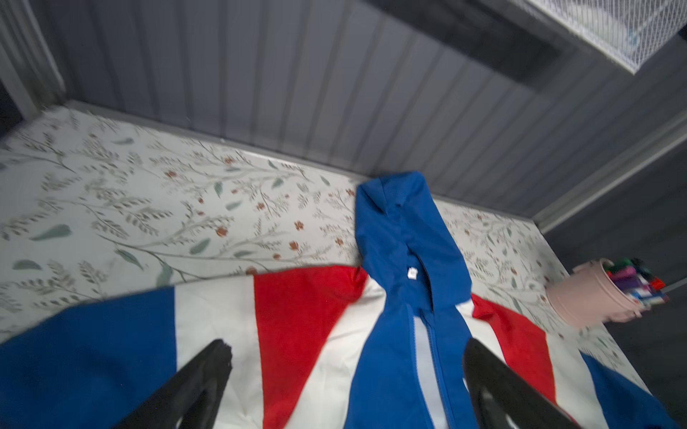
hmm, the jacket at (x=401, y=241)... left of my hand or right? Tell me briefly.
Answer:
Easy: right.
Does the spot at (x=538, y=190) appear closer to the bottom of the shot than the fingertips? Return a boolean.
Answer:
False.
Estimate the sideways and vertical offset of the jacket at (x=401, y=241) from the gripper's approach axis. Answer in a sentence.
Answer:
Move the gripper 10.3 centimetres to the right and 14.7 centimetres down.
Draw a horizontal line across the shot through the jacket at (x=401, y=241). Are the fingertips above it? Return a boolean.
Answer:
False.
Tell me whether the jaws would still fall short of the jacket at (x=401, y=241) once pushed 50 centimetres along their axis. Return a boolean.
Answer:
false
